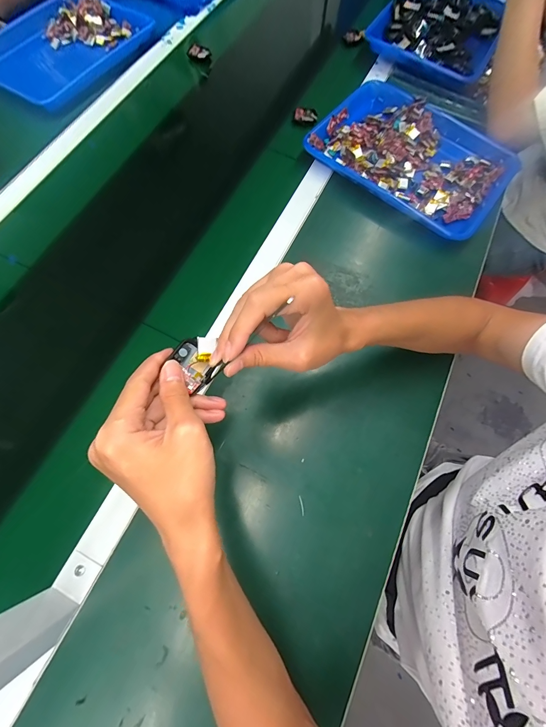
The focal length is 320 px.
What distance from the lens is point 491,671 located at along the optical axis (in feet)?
0.711

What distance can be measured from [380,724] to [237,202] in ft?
4.381

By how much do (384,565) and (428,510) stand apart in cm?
11.6

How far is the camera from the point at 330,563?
1.205 ft

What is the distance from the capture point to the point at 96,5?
2.220ft

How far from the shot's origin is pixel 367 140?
1.837 feet

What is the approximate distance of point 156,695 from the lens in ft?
1.067

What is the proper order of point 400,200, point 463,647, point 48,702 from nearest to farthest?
point 463,647
point 48,702
point 400,200

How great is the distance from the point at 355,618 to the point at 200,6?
1.210m

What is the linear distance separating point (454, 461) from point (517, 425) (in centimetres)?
82.4

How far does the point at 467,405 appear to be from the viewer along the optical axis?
117.4cm

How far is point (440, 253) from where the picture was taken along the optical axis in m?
0.550

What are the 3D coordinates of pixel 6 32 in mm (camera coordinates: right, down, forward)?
(-553, -687, 655)

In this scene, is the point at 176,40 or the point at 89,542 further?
the point at 176,40

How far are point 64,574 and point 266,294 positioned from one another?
38.9 cm

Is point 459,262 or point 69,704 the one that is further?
point 459,262

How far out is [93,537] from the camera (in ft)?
1.215

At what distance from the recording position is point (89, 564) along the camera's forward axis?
1.177ft

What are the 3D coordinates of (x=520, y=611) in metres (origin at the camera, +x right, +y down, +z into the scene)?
(0.161, 0.161, 0.205)

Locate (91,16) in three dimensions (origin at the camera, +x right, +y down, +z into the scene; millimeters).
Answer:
(-387, -738, 670)

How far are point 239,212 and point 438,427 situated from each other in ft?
3.257

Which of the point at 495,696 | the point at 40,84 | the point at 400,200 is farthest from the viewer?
the point at 40,84

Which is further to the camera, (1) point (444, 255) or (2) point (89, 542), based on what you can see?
(1) point (444, 255)
